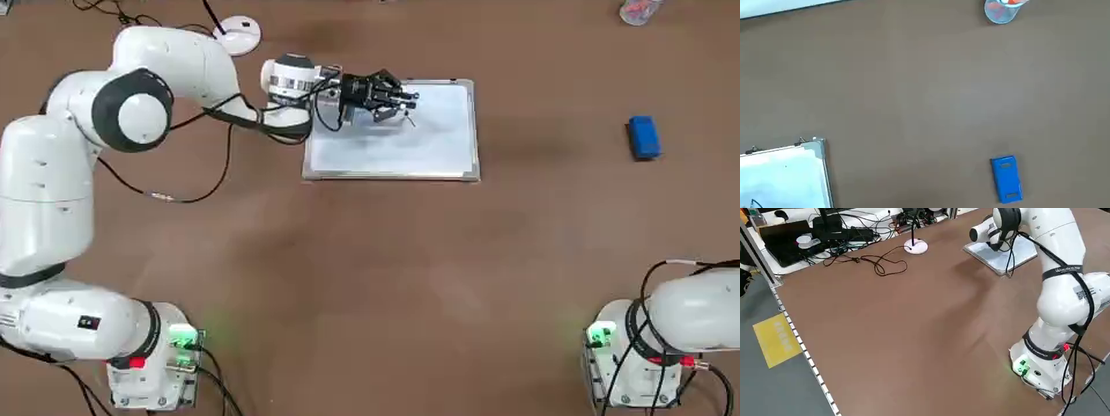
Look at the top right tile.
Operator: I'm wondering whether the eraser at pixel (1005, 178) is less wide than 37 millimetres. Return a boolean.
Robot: false
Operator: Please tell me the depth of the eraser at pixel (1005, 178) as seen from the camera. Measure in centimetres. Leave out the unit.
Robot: 60.0
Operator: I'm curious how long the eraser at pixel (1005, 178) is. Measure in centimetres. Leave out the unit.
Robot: 11.6
